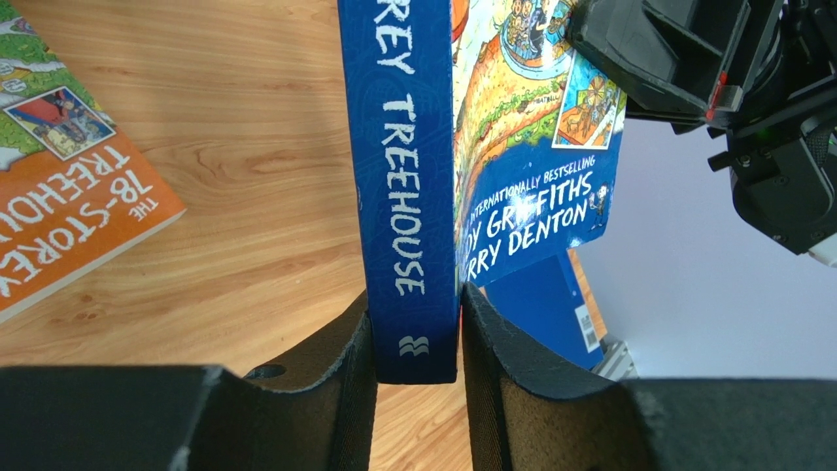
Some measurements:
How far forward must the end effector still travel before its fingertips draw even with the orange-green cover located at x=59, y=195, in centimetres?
9.3
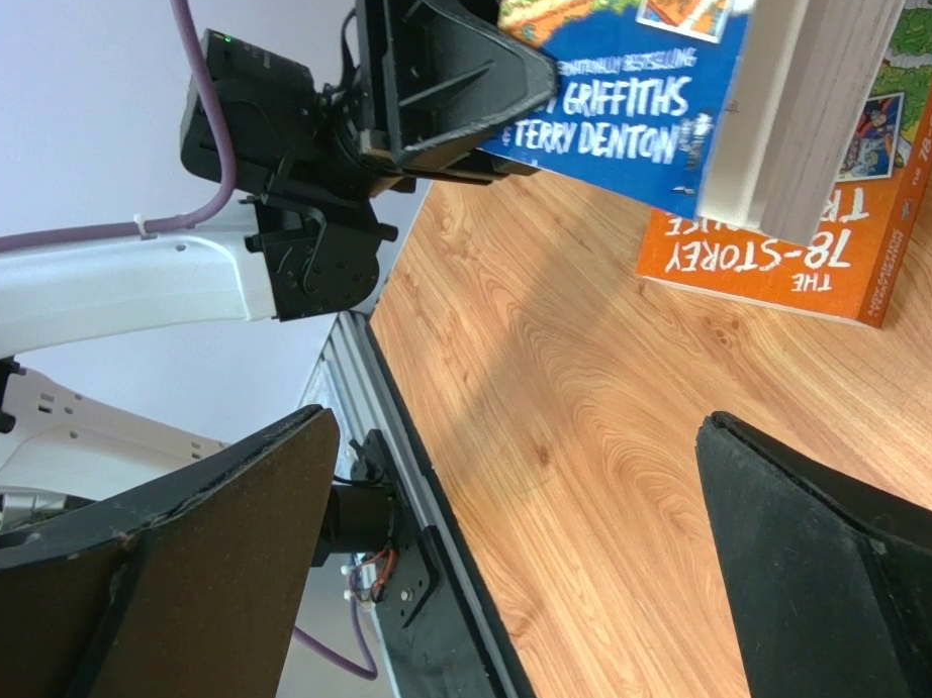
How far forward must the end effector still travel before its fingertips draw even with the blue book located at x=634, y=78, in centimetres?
11.2
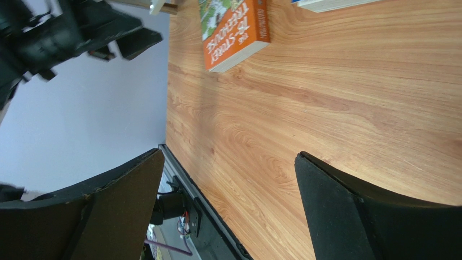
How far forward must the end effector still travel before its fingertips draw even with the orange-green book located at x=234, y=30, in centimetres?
23.4
